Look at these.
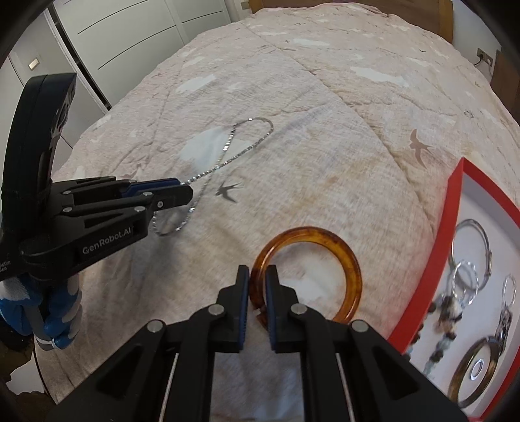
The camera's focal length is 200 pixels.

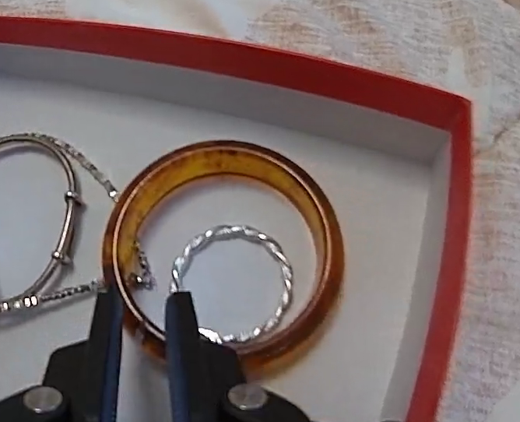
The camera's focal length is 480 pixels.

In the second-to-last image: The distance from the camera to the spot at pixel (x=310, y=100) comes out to 9 in.
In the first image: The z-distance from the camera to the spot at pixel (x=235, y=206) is 7 in.
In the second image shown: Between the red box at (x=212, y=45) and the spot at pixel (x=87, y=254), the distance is 3 in.
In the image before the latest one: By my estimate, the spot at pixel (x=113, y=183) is 5 in from the camera.
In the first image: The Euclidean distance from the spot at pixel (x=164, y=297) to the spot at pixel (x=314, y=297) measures 5 in.
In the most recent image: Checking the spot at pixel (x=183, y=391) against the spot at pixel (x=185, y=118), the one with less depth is the spot at pixel (x=183, y=391).
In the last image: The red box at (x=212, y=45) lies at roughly 6 in from the camera.
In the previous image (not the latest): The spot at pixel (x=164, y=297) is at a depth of 6 in.
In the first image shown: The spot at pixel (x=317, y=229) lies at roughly 5 in from the camera.
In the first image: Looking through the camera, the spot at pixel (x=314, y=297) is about 5 in away.
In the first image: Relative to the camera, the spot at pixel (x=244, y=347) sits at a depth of 5 in.
